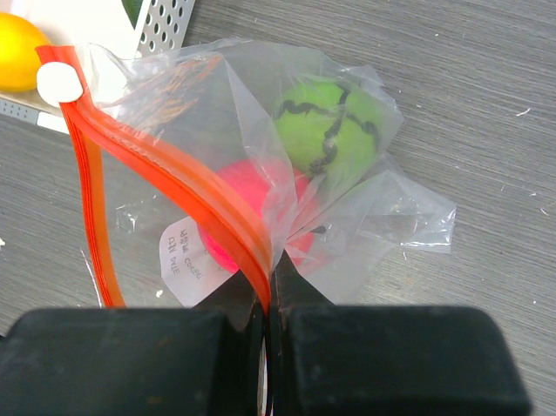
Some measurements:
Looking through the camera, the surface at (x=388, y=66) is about 312 mm away.
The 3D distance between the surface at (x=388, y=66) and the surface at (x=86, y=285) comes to 369 mm.
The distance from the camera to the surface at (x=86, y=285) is 353 mm.
